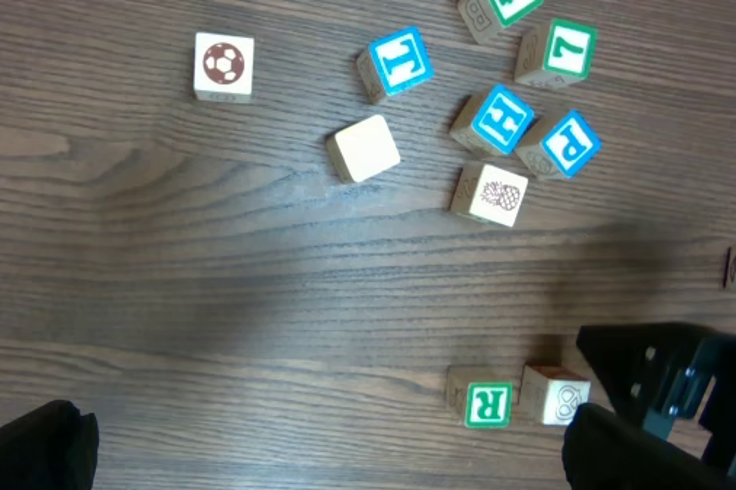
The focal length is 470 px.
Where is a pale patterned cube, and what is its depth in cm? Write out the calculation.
Pixel: (221, 51)
Edges: (222, 100), (225, 35)
Span in the image = sqrt((225 - 222)^2 + (100 - 35)^2) = 65 px
True span ≈ 3.3 cm
Distance = focal length * true span / span in the image = 470 * 3.3 / 65 = 23.9 cm
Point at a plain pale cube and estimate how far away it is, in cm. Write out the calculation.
Pixel: (361, 146)
Edges: (352, 125), (375, 175)
Span in the image = sqrt((375 - 352)^2 + (175 - 125)^2) = 55 px
True span ≈ 3.0 cm
Distance = focal length * true span / span in the image = 470 * 3.0 / 55 = 25.6 cm
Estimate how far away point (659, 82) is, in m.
0.316
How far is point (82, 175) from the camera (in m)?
0.275
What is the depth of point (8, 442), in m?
0.077
